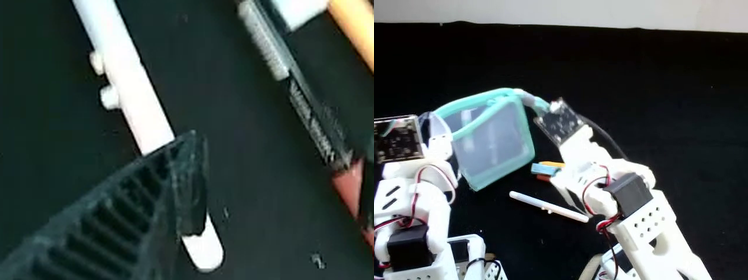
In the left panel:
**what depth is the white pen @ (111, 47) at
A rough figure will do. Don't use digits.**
Two hundred thirty-seven millimetres

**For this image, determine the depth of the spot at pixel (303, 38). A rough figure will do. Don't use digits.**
Two hundred forty-nine millimetres

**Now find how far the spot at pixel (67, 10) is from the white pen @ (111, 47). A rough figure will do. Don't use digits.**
Twenty-six millimetres

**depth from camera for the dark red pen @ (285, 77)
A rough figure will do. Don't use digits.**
Two hundred forty-five millimetres

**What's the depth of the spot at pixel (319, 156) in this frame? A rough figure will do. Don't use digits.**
Two hundred fifty-one millimetres

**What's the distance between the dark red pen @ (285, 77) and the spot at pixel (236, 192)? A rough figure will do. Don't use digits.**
Forty-seven millimetres

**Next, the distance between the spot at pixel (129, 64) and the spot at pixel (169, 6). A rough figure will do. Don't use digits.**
Twenty-nine millimetres

